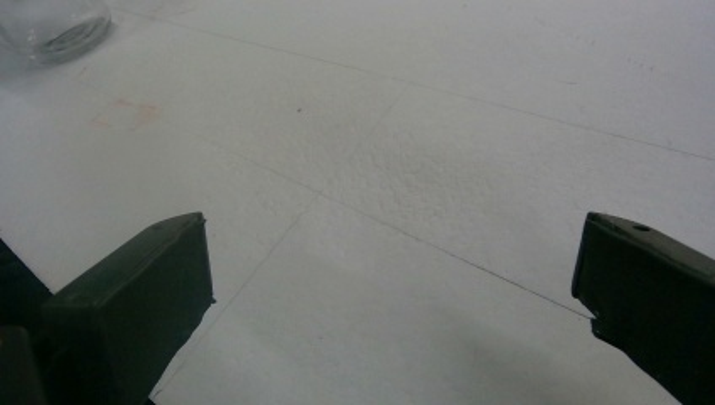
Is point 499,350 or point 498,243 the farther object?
point 498,243

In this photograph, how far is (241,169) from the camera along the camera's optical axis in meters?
0.207

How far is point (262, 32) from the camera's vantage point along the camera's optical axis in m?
0.293

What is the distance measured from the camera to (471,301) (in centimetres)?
14.5

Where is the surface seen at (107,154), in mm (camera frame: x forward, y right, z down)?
(234, -161, -31)

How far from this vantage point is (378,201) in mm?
180

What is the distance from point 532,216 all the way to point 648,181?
5.5 centimetres

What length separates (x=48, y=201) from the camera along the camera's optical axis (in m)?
0.217

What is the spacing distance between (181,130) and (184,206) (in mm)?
65

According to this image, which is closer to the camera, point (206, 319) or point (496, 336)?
point (496, 336)

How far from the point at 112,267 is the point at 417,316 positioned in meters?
0.110

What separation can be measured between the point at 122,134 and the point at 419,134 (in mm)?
196

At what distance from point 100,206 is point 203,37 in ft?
0.556

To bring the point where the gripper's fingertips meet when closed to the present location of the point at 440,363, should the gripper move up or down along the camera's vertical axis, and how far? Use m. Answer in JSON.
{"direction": "down", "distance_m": 0.053}

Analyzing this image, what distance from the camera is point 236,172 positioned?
206 millimetres

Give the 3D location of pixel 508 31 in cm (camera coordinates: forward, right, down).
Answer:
(24.0, 10.0, -11.3)

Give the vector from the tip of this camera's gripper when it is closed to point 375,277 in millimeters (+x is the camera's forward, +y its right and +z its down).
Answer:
(45, -1, 26)

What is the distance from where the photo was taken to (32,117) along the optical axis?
0.896 feet

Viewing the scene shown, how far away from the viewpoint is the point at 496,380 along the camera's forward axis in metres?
0.128

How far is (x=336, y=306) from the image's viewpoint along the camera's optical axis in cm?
15.3

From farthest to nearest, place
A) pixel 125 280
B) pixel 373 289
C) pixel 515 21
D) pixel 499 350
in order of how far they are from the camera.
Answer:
pixel 515 21 > pixel 373 289 > pixel 499 350 > pixel 125 280

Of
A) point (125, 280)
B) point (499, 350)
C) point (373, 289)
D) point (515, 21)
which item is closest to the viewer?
point (125, 280)

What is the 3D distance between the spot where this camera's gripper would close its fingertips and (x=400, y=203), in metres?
0.066

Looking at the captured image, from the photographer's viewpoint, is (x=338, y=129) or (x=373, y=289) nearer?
(x=373, y=289)

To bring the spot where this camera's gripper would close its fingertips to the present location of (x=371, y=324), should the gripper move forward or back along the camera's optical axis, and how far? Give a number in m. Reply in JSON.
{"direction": "forward", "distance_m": 0.034}

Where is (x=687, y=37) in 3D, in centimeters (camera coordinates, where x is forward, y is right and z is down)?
(21.0, 19.0, -9.4)

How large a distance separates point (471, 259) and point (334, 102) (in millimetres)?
129
